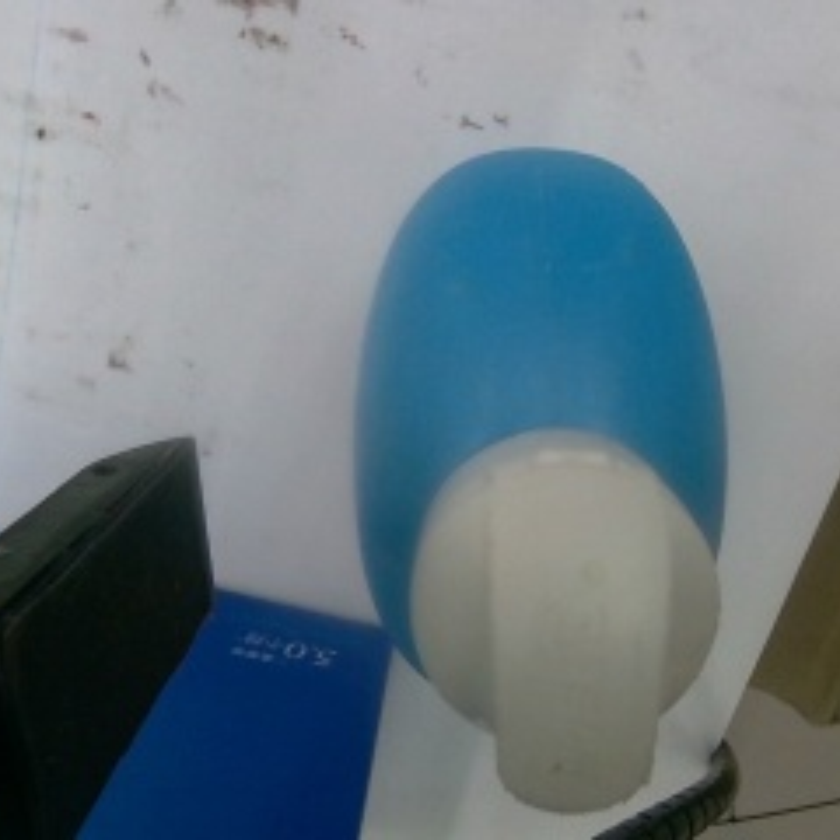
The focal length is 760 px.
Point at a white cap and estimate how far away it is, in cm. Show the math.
Location: (565, 579)
Endpoints: (467, 466), (653, 729)
Span in the image = sqrt((653 - 467)^2 + (729 - 466)^2) = 322 px
Physical span: about 3.2 cm
Distance = focal length * physical span / span in the image = 760 * 3.2 / 322 = 7.6 cm
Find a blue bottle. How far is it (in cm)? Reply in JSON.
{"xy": [544, 432], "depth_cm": 8.6}
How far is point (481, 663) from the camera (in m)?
0.074
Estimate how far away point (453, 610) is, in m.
0.077
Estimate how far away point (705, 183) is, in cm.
24.8
